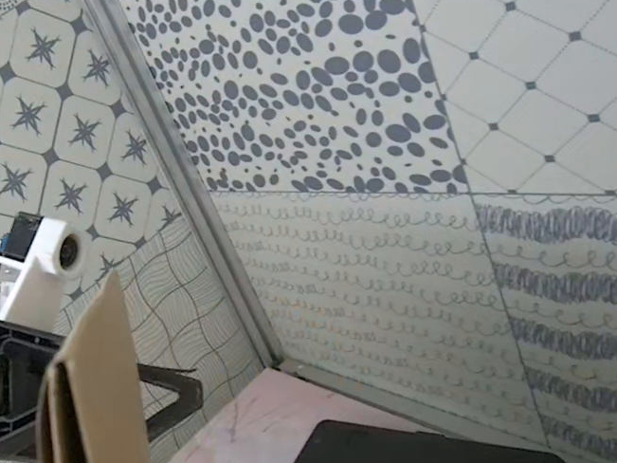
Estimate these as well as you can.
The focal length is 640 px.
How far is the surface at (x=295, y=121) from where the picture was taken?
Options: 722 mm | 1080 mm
722 mm

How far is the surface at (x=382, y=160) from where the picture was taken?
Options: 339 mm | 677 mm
677 mm

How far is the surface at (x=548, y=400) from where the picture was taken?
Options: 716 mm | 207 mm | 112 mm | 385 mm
716 mm

